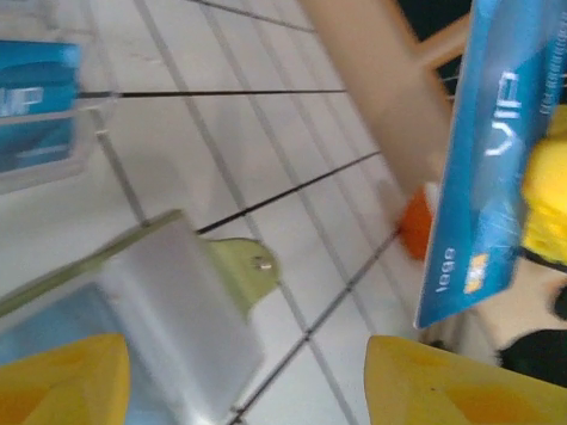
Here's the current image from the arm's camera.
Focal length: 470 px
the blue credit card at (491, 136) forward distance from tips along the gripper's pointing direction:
41 mm
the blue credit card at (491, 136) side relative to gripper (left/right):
Right
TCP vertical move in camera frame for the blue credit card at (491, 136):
Up
